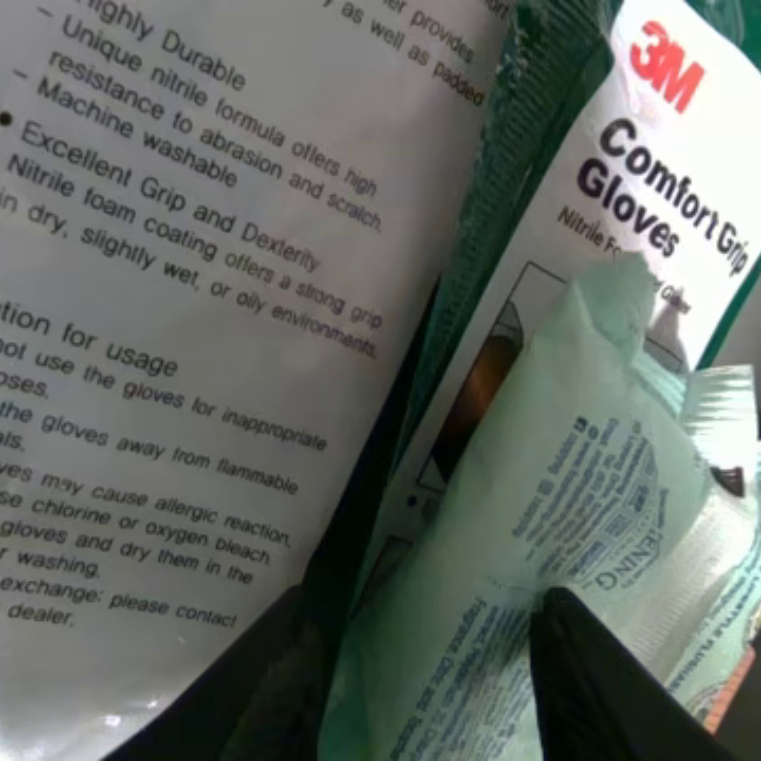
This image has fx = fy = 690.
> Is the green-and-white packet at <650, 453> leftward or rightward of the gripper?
right
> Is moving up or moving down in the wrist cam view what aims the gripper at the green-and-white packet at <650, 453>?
Move the hand up.
